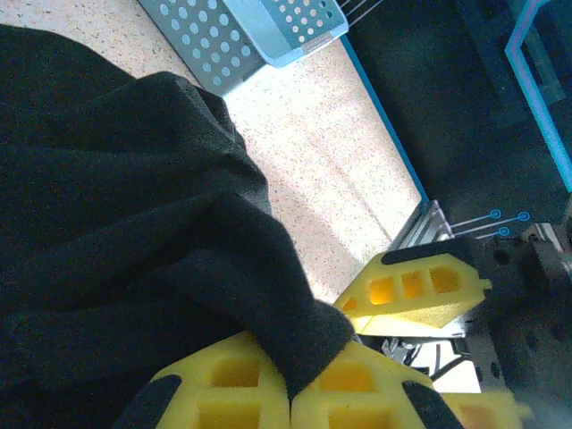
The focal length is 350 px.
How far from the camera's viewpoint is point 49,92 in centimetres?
20.8

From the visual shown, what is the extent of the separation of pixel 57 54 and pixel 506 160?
25.08 inches

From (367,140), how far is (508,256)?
0.45 metres

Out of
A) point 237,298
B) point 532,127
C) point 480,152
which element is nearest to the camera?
point 237,298

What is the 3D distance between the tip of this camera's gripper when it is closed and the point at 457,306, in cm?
7.1

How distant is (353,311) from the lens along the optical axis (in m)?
0.14

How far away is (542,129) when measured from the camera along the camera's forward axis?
541 millimetres

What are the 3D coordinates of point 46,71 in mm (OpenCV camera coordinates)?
(-146, -87, 210)

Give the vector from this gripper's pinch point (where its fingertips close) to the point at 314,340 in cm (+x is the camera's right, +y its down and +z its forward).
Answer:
(0.4, -0.9, -2.3)

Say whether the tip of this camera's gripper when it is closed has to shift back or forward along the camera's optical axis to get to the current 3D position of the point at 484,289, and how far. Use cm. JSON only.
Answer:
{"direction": "forward", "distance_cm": 3.3}

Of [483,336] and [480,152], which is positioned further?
[480,152]

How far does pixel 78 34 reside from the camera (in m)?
0.27

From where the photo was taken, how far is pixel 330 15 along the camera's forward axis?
431mm

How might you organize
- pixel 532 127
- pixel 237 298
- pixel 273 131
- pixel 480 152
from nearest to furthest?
pixel 237 298 < pixel 273 131 < pixel 532 127 < pixel 480 152

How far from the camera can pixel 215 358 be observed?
2.76 inches

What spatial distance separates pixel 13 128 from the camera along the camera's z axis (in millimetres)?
184

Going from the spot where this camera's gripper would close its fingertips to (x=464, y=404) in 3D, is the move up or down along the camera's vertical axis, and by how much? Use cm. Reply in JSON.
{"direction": "down", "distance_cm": 2.7}

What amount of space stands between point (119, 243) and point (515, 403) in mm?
139

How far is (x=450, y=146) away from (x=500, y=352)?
55.7 cm

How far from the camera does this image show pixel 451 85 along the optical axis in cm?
58.6

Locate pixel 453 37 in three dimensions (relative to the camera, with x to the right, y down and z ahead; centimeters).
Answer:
(27.2, -28.5, 55.8)

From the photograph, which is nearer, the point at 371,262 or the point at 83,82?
the point at 371,262

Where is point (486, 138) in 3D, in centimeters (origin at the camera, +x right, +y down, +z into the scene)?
(34.3, -13.0, 58.9)

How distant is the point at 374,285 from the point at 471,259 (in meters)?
0.04

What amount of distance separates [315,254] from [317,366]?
320mm

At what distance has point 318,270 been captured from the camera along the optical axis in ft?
1.25

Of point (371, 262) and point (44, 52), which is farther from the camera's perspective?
point (44, 52)
